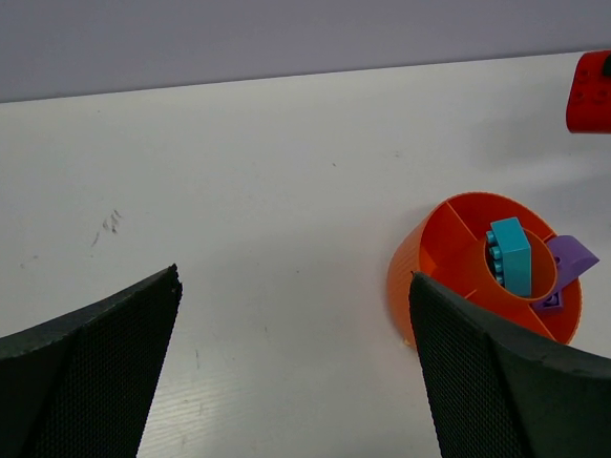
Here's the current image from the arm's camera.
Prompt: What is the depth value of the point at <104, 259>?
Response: 0.385 metres

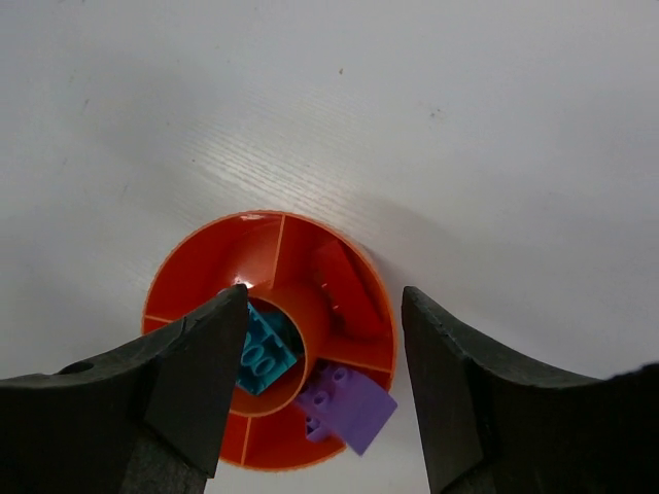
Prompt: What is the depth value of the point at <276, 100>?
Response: 0.326 metres

